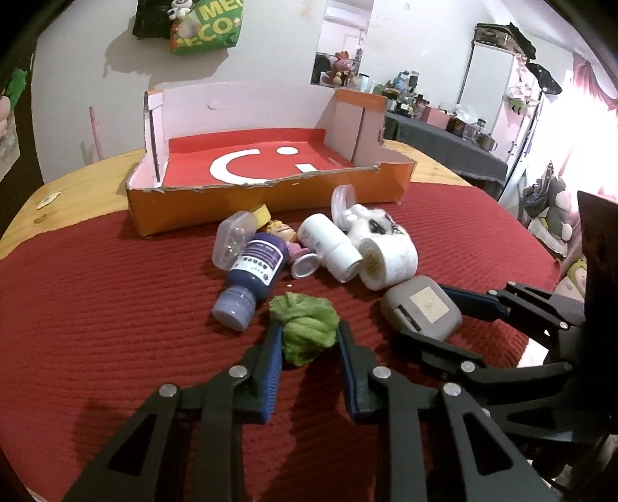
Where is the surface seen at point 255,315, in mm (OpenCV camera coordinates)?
(-31, 28, 133)

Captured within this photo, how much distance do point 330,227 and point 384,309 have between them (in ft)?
0.216

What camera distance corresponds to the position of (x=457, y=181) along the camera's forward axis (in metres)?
0.425

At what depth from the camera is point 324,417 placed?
99 millimetres

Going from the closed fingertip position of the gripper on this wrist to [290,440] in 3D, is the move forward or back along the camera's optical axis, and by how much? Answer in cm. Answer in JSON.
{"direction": "back", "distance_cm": 4.2}

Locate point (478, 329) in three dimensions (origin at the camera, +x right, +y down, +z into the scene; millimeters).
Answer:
(131, 48, 146)

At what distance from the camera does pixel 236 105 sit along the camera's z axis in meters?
0.280

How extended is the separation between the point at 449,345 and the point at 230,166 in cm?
29.2

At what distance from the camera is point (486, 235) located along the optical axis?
25.8 centimetres

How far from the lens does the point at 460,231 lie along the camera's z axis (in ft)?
0.808

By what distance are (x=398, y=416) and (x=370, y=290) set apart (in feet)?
0.356

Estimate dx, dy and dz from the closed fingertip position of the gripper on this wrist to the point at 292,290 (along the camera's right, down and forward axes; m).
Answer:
(-0.011, -0.020, 0.020)

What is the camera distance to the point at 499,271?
0.206 meters

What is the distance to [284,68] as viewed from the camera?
94.0 cm

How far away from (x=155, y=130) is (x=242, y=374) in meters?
0.285

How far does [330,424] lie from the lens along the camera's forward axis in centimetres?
9.6

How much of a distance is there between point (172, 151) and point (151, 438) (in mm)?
361

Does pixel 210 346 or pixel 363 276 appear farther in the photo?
pixel 363 276

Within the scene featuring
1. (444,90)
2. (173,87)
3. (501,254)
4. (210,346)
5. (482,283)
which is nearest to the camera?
(210,346)

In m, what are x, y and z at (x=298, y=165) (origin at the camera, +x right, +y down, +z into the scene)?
(-0.015, -0.137, 0.296)

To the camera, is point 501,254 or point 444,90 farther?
point 444,90

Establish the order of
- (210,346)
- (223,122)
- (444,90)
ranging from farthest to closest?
(444,90)
(223,122)
(210,346)

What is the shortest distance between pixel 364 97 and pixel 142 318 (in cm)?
35.4

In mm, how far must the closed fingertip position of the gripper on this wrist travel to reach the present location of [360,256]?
57

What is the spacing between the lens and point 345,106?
30.7cm

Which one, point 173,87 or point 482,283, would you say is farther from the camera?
point 173,87

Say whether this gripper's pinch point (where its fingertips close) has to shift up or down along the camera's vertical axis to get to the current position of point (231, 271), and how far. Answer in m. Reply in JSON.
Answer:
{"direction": "up", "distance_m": 0.033}
